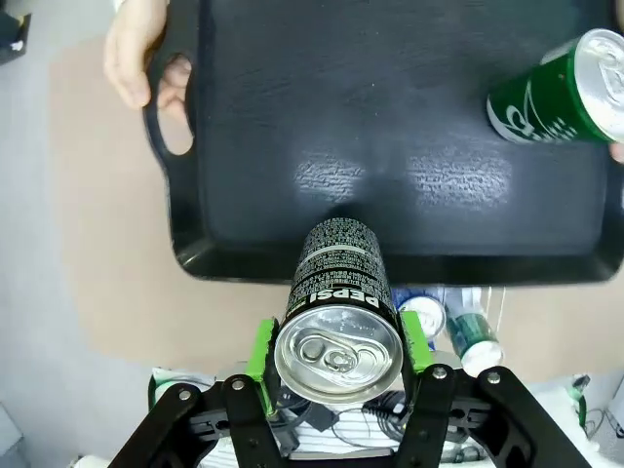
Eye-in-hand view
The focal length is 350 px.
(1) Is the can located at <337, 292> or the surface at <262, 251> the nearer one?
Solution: I'd say the can located at <337, 292>.
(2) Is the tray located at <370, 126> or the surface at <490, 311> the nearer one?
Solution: I'd say the tray located at <370, 126>.
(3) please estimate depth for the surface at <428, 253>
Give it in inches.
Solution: Looks like 11.2 inches.
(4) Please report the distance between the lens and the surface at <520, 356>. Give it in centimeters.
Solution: Around 47.6 centimeters.
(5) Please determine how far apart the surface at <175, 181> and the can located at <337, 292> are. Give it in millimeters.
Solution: About 203 millimeters apart.
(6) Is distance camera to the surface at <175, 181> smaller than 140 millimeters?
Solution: Nope
